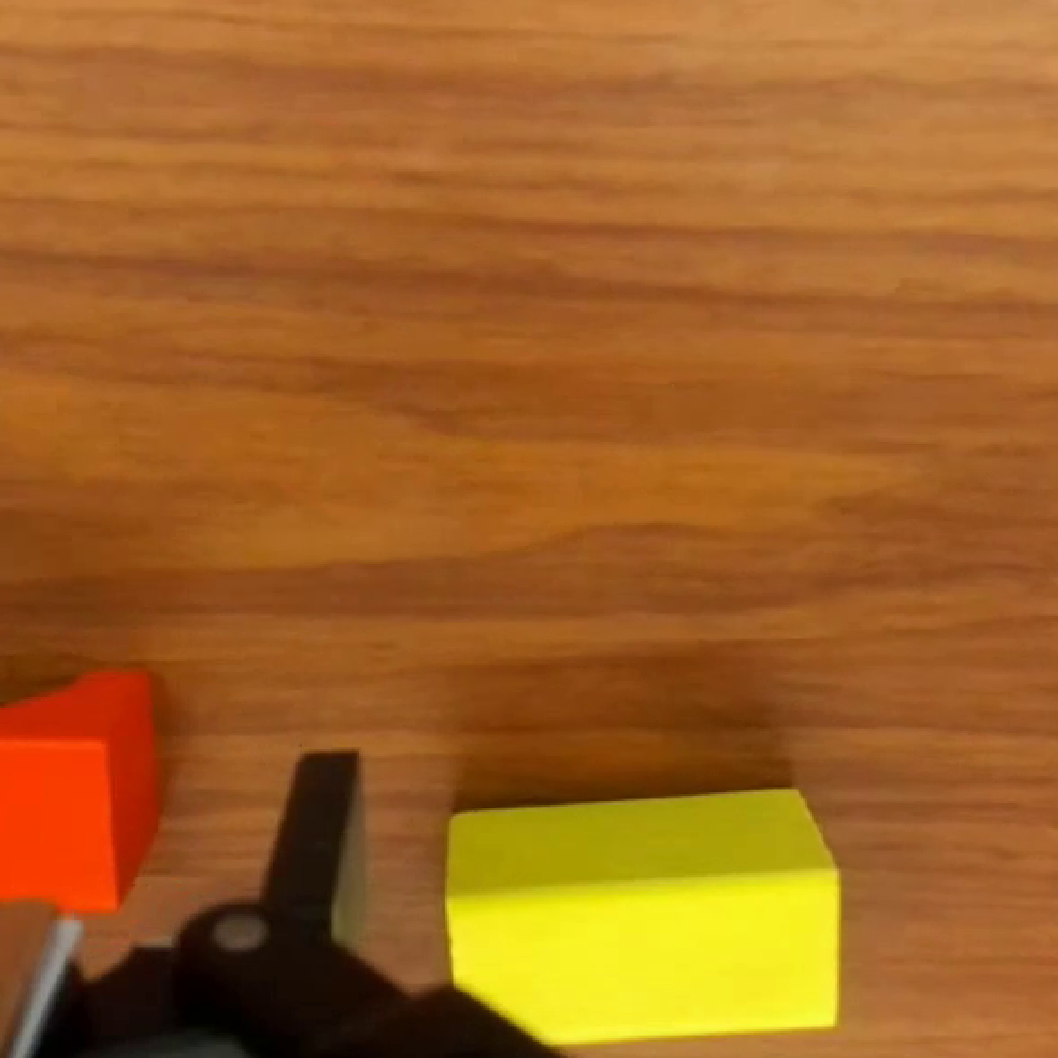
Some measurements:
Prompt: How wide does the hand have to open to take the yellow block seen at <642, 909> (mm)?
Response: 38 millimetres, roughly.

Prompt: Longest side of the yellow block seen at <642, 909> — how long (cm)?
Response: Approximately 5.9 centimetres.

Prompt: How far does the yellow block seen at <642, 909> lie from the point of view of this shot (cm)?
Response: Roughly 19.9 centimetres.

